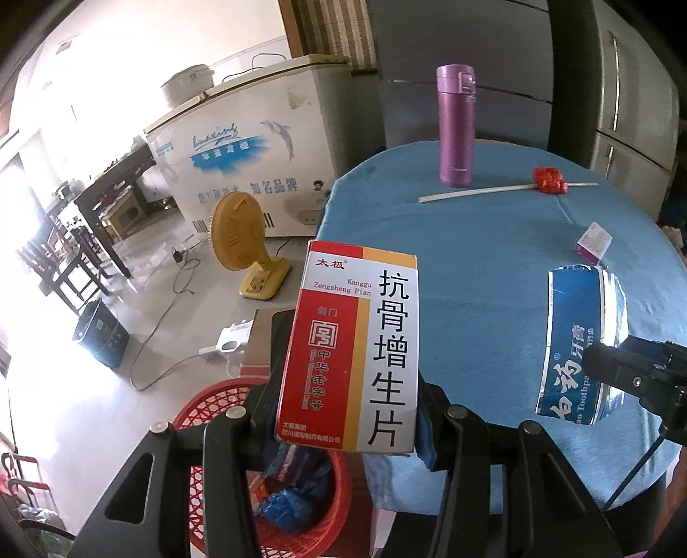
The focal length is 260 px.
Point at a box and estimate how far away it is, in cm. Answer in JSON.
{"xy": [349, 384], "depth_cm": 8.1}
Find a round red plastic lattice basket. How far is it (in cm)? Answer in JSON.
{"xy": [225, 394], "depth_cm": 28.9}
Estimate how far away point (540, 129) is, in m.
0.528
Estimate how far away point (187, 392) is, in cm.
87.5
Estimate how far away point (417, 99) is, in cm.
62.1
